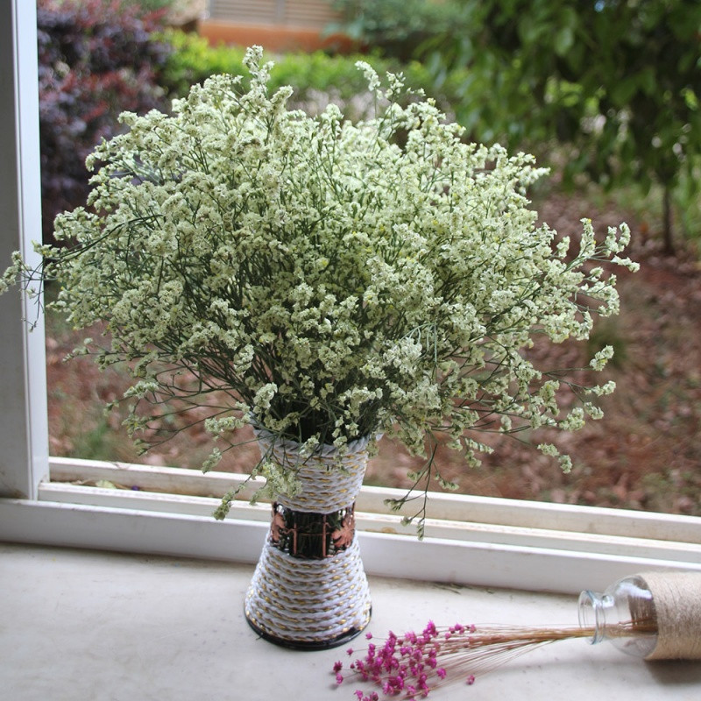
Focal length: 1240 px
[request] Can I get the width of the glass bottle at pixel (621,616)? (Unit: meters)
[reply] 0.081 m
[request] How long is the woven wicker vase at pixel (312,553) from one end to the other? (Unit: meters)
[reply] 0.185 m
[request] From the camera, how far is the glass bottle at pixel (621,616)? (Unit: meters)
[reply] 1.156 m
